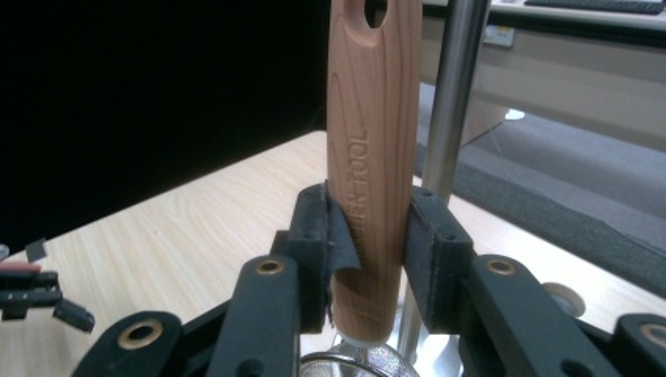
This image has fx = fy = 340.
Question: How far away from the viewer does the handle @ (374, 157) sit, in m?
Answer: About 0.08 m

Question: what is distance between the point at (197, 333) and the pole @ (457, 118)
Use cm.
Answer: About 19 cm

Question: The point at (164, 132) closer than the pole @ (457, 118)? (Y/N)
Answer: N

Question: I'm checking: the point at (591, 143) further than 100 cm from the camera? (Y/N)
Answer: Y

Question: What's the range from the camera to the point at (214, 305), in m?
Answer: About 0.40 m

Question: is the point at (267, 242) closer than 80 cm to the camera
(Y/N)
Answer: Y

